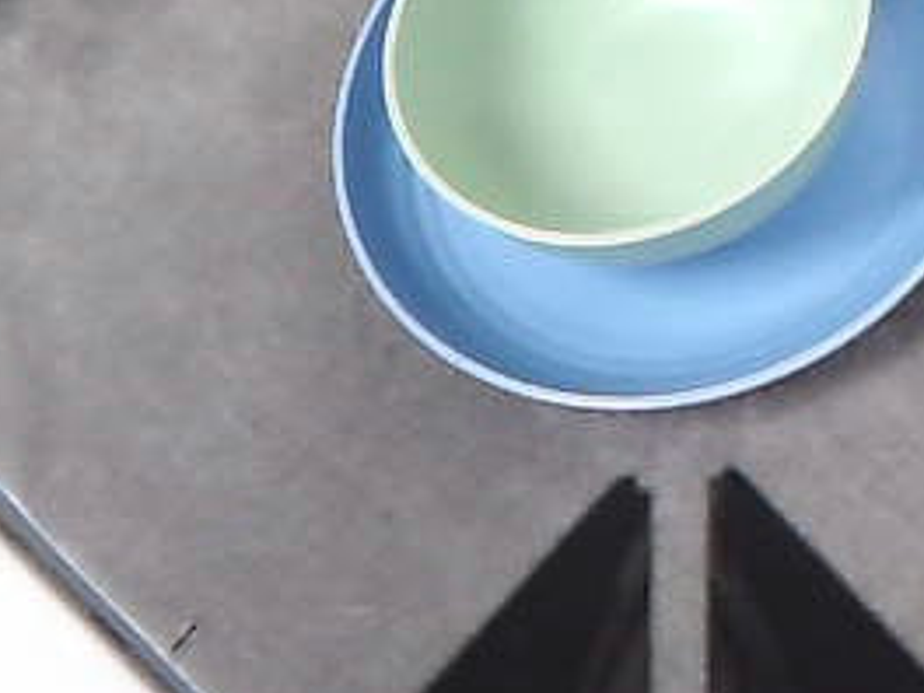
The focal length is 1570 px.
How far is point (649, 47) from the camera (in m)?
0.48
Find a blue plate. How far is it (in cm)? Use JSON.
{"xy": [568, 330], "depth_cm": 44.4}
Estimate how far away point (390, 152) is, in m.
0.48
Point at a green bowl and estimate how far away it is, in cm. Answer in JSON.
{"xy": [631, 22], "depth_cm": 48.2}
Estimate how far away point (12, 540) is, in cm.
46.3
